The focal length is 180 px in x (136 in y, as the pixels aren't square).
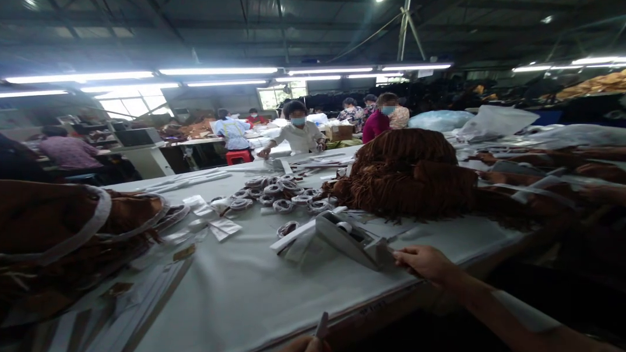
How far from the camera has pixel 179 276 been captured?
0.47 meters

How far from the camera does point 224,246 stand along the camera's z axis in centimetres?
57.0

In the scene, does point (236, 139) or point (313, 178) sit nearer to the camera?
point (313, 178)

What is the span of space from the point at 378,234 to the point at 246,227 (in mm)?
455

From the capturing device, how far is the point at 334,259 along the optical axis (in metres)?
0.48

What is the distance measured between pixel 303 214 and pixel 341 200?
0.595 ft

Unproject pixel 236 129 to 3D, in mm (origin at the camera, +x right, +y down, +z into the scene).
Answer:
(-1183, -948, 2751)

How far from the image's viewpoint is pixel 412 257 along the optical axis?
355mm

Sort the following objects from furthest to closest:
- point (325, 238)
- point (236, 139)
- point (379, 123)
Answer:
point (236, 139) > point (379, 123) > point (325, 238)

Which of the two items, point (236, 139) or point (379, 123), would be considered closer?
point (379, 123)

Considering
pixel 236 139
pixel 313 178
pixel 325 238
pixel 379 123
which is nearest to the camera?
pixel 325 238

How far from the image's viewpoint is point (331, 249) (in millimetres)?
515

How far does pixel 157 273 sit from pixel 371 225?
2.185ft

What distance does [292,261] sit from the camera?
0.49 metres

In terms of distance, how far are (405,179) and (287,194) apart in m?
0.47

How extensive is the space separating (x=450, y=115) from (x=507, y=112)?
1.94 metres

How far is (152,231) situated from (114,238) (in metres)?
0.10

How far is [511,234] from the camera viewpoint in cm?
55.0

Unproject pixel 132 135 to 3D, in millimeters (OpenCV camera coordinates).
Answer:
(-1946, -579, 1886)

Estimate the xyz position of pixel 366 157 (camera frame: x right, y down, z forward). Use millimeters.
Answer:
(225, -100, 769)

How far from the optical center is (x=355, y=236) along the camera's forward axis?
480mm

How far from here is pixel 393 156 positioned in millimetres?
681
